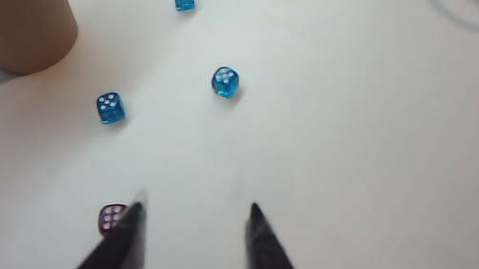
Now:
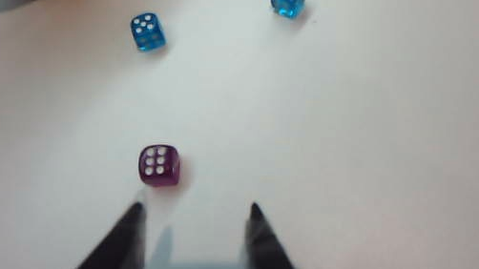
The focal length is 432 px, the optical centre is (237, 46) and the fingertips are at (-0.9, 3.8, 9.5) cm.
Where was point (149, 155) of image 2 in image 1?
[107, 212]
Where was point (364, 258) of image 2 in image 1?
out of view
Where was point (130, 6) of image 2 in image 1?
[96, 84]
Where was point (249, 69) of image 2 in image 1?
[192, 139]
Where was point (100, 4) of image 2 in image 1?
[71, 82]
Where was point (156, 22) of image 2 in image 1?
[117, 100]
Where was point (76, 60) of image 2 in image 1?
[50, 130]
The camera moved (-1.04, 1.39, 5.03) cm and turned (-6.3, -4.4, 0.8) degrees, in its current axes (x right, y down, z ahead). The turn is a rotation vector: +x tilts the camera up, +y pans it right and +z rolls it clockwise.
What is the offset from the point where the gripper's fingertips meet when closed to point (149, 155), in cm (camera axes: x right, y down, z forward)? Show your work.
Same point in image 1: (107, 212)
Lens distortion: small
Without the rotation = (107, 212) rotated by (6.3, 4.4, -0.8) degrees = (148, 158)
Parallax in y = 158 - 155 = 3 px, too small to triangulate
Depth by eye ≈ 15.1 cm
Right of the camera = (x - centre x) · depth / focal length = (149 - 237) · 15.1 / 432 = -3.1 cm
Down from the camera = (y - centre y) · depth / focal length = (155 - 46) · 15.1 / 432 = 3.8 cm
Offset = (right, down, depth) - fingertips = (-3.1, 3.8, 15.1) - (-0.9, 3.8, 9.5) = (-2.2, 0.0, 5.6) cm
Is that point where the fingertips would close? no
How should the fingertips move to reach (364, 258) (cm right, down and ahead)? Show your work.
Same point in image 1: out of view, so can't triangulate
Depth by eye ≈ 13.7 cm
Right of the camera = (x - centre x) · depth / focal length = (364 - 237) · 13.7 / 432 = 4.0 cm
Down from the camera = (y - centre y) · depth / focal length = (258 - 46) · 13.7 / 432 = 6.7 cm
Offset = (right, down, depth) - fingertips = (4.0, 6.7, 13.7) - (-0.9, 3.8, 9.5) = (4.9, 2.9, 4.2) cm
Is that point where the fingertips would close? no
